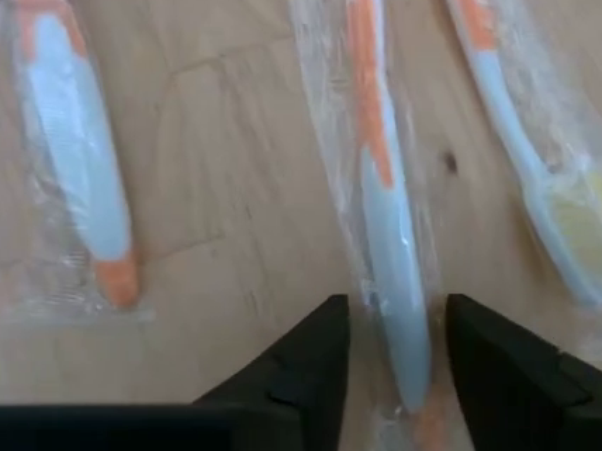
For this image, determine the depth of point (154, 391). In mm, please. 101 millimeters
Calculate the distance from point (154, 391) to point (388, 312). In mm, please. 53 millimeters
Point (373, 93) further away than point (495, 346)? Yes
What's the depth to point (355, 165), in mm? 98 millimeters
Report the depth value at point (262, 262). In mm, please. 98 millimeters
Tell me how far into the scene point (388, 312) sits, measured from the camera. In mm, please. 95 millimeters
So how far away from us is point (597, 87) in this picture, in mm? 96 millimeters
